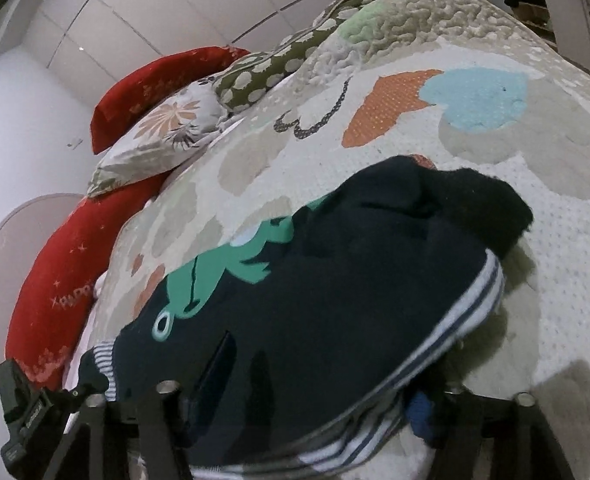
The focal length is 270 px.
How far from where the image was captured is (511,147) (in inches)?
4.20

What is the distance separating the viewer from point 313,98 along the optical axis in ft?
0.98

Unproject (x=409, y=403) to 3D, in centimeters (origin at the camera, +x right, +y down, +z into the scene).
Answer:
(3.9, 5.6, 7.2)

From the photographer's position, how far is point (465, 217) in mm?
77

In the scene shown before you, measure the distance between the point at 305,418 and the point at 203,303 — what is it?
0.413 ft

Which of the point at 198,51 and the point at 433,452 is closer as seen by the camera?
the point at 433,452

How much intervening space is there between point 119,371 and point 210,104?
62.8cm

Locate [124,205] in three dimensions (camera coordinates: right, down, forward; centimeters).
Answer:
(-44.9, -9.8, 59.2)

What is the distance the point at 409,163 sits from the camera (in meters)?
0.11

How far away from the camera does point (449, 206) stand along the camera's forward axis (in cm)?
8.5

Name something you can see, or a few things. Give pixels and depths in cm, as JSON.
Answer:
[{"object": "pants", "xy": [356, 320], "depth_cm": 8.5}, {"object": "floral pillow", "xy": [157, 137], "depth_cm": 53.3}]

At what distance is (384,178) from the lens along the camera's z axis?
112 millimetres

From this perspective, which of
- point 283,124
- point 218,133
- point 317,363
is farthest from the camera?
point 218,133

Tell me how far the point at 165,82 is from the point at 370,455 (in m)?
0.87

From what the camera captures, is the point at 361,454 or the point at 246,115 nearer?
the point at 361,454

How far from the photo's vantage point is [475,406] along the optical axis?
54mm

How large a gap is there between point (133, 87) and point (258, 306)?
2.462 ft

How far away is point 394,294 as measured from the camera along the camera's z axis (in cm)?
7.9
